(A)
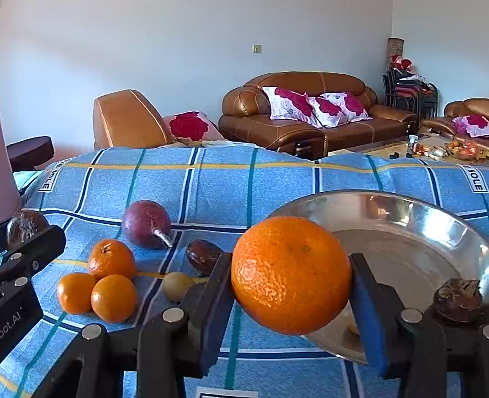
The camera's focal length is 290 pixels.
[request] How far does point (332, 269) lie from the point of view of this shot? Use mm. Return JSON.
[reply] {"result_mm": 93}
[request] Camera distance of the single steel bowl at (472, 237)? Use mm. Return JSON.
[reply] {"result_mm": 220}
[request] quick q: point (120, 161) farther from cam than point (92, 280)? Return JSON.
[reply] {"result": true}
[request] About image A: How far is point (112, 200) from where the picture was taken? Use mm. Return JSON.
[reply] {"result_mm": 349}
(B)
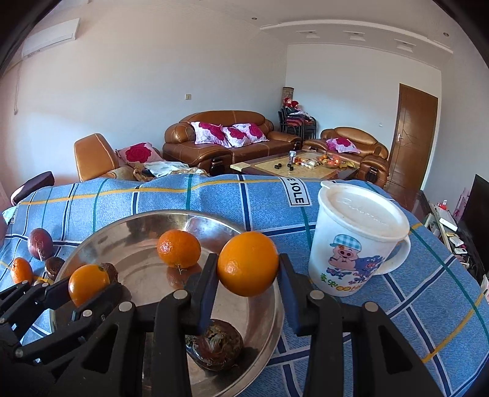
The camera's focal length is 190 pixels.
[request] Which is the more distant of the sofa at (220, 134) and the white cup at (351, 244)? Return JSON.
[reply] {"result": "sofa"}
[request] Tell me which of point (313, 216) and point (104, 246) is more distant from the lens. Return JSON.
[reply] {"result": "point (313, 216)"}
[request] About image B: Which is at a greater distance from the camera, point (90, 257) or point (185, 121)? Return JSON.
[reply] {"result": "point (185, 121)"}
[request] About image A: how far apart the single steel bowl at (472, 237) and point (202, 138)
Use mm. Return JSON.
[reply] {"result_mm": 1844}
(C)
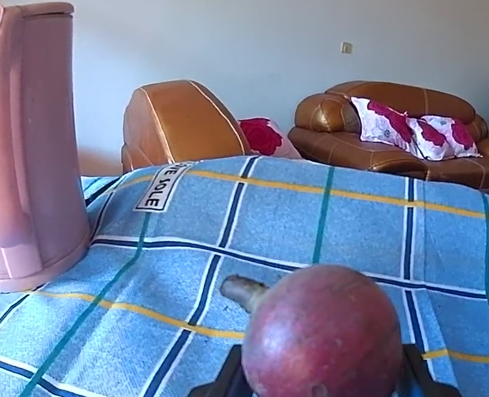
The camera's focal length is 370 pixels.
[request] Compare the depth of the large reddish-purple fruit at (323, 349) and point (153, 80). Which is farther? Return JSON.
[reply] {"result": "point (153, 80)"}
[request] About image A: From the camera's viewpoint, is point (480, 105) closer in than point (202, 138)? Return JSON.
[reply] {"result": false}
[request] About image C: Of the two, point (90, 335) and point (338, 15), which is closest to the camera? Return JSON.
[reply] {"result": "point (90, 335)"}
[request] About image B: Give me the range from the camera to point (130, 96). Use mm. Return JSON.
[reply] {"result_mm": 1709}
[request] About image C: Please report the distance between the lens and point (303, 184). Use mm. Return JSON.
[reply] {"result_mm": 337}
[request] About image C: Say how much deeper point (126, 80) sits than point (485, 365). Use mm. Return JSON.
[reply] {"result_mm": 1993}
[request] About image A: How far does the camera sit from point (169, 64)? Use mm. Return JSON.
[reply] {"result_mm": 2269}
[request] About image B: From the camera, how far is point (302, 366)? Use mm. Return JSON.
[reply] {"result_mm": 108}
